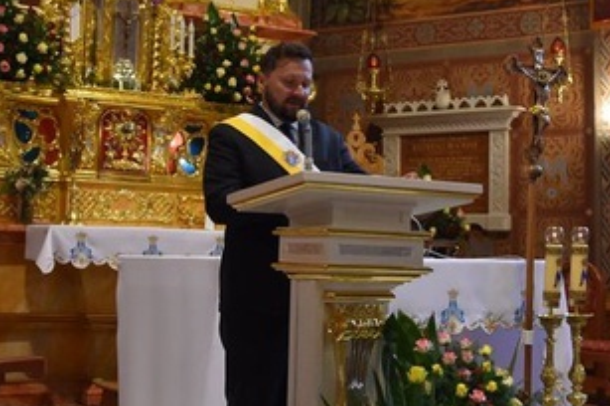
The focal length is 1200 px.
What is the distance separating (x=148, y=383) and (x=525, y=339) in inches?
78.8

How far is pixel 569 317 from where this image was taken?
6137mm

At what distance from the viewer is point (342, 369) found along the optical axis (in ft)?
10.9

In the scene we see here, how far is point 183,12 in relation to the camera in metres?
10.1

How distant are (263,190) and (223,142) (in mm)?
618

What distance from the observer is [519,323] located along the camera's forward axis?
6727mm

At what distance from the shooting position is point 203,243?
26.3 feet

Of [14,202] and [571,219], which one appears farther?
[571,219]

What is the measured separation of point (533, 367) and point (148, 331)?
2.46 m

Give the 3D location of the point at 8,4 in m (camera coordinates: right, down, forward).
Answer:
(-2.11, -1.41, 8.56)

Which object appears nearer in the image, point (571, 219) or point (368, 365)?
point (368, 365)

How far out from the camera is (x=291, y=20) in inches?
430

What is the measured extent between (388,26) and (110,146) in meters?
4.05

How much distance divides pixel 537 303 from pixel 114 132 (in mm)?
3341

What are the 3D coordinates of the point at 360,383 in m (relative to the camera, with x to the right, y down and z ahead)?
(0.15, 0.49, 3.34)

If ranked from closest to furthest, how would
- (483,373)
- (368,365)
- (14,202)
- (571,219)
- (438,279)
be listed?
(368,365) → (483,373) → (438,279) → (14,202) → (571,219)

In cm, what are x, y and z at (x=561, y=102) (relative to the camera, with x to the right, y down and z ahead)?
(229, -89, 1057)

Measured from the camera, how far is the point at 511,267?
265 inches

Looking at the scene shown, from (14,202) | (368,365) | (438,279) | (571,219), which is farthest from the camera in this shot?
(571,219)

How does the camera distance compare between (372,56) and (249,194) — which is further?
(372,56)

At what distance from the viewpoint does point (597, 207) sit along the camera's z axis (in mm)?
10178

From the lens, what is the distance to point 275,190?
327 cm

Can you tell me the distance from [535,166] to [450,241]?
3705mm
